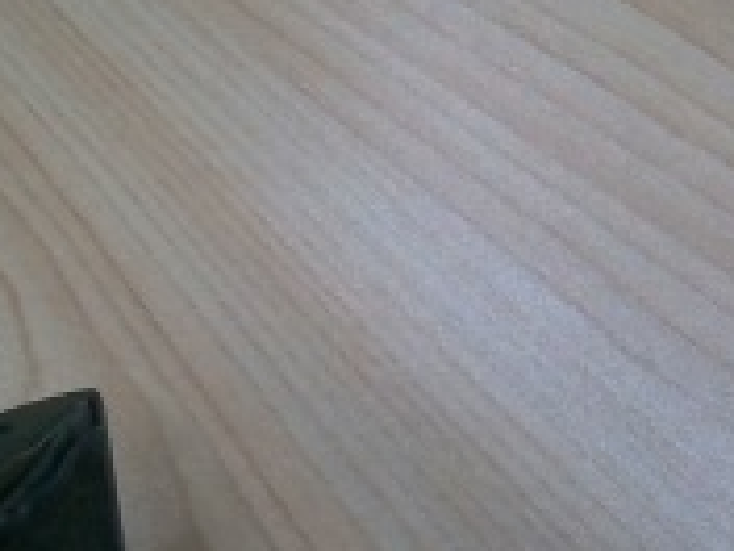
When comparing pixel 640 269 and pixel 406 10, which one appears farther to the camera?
pixel 406 10

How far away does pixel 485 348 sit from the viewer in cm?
10.7

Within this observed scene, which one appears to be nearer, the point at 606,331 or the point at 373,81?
the point at 606,331

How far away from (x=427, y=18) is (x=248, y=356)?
59 mm

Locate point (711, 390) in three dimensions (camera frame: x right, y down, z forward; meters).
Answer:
(0.040, 0.013, 0.101)

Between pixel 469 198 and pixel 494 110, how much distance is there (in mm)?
15

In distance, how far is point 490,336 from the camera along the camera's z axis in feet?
0.353

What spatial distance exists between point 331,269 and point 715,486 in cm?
5.3

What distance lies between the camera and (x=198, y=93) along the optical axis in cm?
13.3

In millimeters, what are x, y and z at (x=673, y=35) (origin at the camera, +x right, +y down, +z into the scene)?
(45, -35, 130)

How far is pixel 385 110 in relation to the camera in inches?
5.03

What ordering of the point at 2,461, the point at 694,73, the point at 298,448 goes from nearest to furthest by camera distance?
the point at 2,461
the point at 298,448
the point at 694,73

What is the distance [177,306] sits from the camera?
11.4cm

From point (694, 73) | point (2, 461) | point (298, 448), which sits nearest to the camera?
point (2, 461)

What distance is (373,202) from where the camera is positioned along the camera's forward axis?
0.120m

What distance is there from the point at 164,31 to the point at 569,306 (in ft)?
0.241

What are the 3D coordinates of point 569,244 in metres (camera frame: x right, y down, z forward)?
(0.026, -0.004, 0.113)

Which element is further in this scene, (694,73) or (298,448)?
(694,73)

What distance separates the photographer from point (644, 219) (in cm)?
11.4

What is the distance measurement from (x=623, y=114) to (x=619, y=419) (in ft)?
0.149

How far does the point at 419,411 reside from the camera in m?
0.103

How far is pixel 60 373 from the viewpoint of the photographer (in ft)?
0.365
